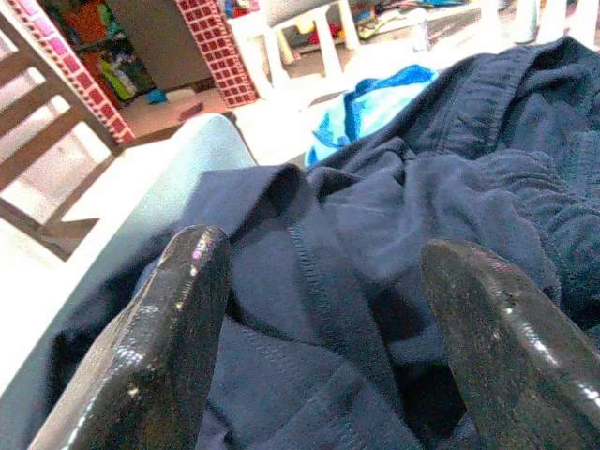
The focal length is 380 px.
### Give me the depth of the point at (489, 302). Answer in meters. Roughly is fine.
0.07 m.

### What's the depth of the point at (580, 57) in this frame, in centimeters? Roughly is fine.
28 cm.

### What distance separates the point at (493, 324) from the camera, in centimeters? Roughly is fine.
7 cm.

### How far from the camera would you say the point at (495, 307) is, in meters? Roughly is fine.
0.07 m.

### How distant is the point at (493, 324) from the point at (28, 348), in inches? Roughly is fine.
10 in.

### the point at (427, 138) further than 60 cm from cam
Nope.

